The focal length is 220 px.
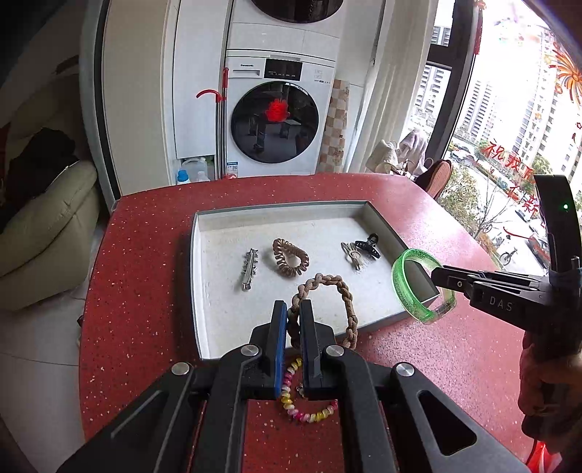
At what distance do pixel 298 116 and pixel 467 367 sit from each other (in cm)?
128.2

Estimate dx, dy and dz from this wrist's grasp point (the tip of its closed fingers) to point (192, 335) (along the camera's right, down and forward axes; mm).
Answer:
(-107, 57, 79)

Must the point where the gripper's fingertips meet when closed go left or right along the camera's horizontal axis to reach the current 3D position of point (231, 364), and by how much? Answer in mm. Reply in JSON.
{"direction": "left", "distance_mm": 22}

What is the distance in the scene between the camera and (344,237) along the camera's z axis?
349mm

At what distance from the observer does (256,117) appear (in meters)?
1.030

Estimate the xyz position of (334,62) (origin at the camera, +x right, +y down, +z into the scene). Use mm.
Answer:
(226, -1018, 893)

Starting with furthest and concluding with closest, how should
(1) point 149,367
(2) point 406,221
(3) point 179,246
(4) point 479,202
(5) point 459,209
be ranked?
(5) point 459,209, (4) point 479,202, (2) point 406,221, (3) point 179,246, (1) point 149,367

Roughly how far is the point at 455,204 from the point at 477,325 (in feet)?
14.988

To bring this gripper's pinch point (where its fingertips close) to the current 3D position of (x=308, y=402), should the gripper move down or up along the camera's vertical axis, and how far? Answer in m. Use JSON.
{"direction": "down", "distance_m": 0.111}

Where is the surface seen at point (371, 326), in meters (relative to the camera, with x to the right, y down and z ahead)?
(0.083, 0.082, 0.217)

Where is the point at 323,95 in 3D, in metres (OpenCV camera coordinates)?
(0.171, -0.861, 1.037)

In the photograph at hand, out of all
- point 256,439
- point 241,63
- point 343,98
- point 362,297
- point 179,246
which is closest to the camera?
point 256,439

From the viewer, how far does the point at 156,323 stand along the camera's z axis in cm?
20.9

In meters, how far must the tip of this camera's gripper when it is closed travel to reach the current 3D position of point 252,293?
0.133

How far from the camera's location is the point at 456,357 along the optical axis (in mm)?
215

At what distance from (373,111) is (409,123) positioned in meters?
0.214

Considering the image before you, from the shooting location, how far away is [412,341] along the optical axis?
0.233m

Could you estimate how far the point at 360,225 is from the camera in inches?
14.90

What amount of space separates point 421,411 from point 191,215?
1.247ft

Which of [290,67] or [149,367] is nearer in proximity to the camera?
[149,367]

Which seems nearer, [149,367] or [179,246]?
[149,367]

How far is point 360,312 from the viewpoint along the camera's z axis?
0.833ft

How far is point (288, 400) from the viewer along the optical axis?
0.557 feet

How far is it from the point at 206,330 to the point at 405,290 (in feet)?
0.642

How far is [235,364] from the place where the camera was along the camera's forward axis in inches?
2.77

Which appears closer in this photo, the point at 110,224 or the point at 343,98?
the point at 110,224

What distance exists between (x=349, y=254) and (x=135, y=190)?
97.3 cm
